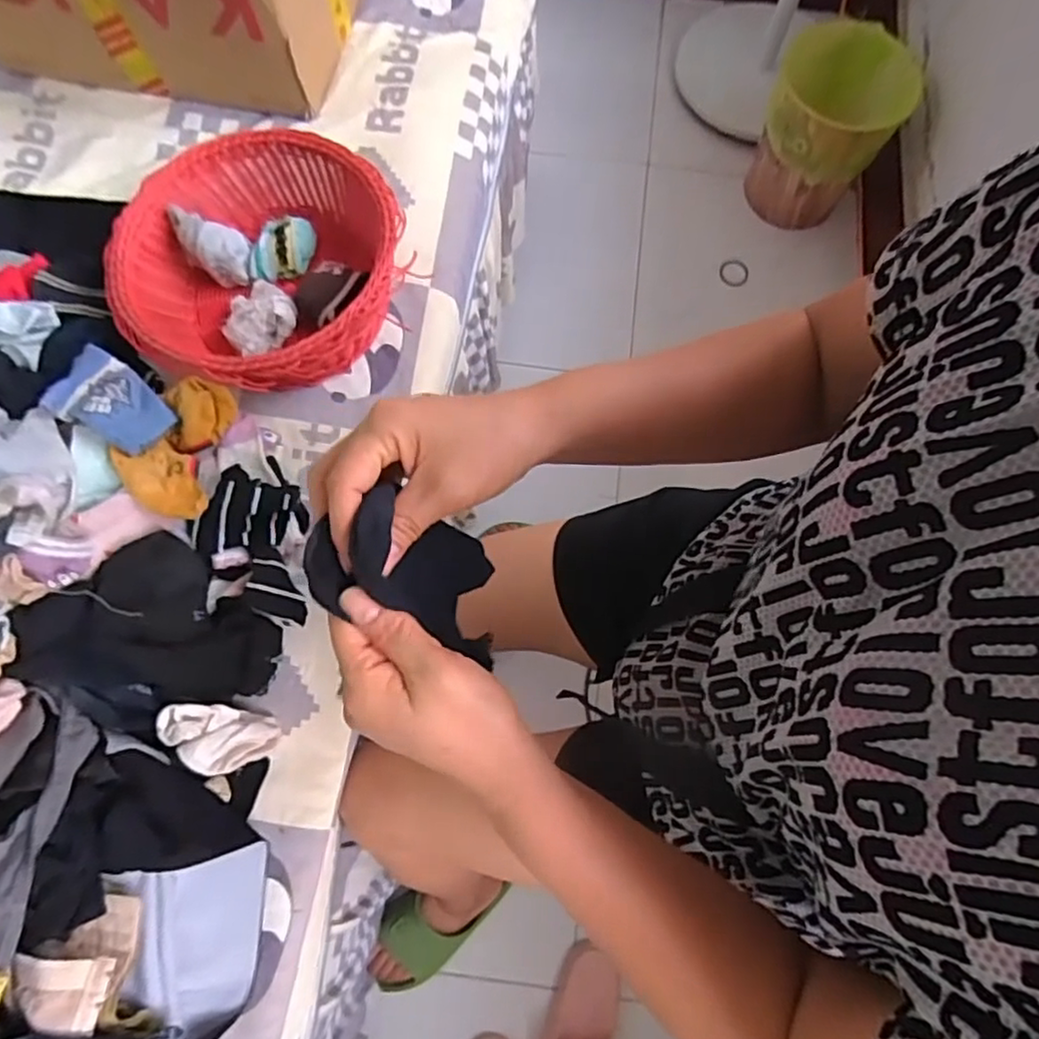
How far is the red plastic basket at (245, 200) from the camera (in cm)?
66.3
